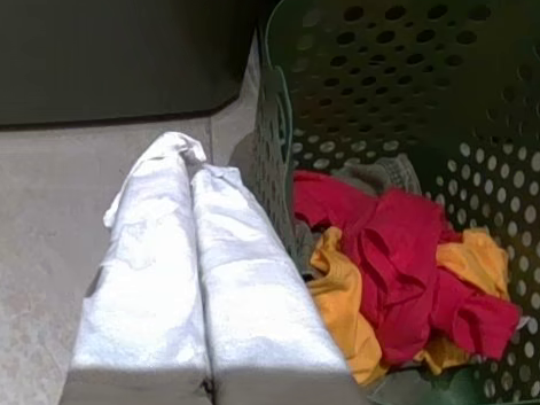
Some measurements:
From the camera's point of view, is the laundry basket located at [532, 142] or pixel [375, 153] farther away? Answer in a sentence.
Pixel [375, 153] lies farther out.
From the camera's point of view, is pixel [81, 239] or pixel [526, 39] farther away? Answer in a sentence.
Pixel [81, 239] lies farther out.
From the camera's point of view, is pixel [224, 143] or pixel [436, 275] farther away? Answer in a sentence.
Pixel [224, 143] lies farther out.
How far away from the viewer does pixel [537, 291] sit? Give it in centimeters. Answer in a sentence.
I'd say 71.7 centimeters.
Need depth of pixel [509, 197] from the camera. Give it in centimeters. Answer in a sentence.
I'd say 76.2 centimeters.
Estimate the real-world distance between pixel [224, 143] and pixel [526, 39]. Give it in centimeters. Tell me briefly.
Straight line: 37.2 centimeters.
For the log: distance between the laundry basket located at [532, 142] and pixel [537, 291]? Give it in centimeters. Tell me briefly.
About 13.5 centimeters apart.
